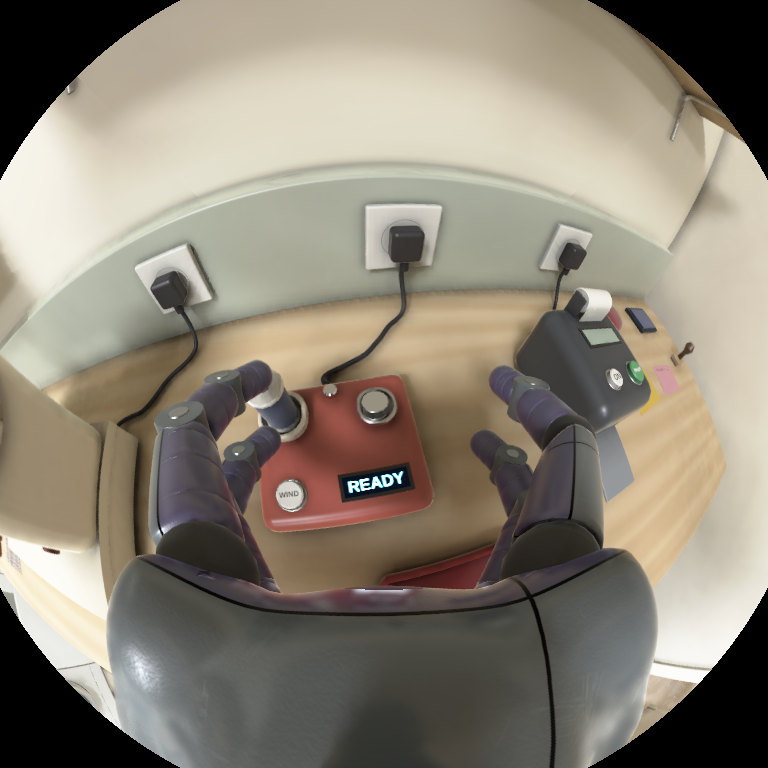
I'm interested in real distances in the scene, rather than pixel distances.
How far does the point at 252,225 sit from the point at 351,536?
0.316 metres

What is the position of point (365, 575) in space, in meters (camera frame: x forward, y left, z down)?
(0.182, 0.016, 0.163)

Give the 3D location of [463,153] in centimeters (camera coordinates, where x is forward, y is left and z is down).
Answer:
(22.4, -9.8, -28.5)

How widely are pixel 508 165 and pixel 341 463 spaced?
1.345 feet

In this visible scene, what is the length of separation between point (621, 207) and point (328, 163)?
53.7cm

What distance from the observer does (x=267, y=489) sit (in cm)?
18.0

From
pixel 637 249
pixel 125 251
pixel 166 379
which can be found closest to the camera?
pixel 125 251

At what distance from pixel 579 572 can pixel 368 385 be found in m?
0.212

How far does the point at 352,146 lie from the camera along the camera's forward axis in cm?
20.5

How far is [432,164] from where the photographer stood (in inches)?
9.34

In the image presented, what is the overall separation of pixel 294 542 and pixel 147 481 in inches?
7.71

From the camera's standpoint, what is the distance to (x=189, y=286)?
0.238 metres

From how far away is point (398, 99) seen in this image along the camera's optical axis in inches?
6.26

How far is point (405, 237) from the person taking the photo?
238 mm

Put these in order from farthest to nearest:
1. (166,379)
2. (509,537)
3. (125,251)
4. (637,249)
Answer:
(637,249)
(166,379)
(125,251)
(509,537)

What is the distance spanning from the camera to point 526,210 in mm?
248

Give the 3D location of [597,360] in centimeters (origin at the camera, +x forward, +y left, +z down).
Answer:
(18.3, -19.5, -2.1)

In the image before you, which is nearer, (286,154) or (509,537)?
(509,537)

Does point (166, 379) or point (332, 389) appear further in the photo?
point (166, 379)

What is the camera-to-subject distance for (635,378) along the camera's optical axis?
17.2 cm

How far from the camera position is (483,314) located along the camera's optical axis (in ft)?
1.117

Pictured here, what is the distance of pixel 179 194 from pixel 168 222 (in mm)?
61

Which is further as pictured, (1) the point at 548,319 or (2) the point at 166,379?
(2) the point at 166,379
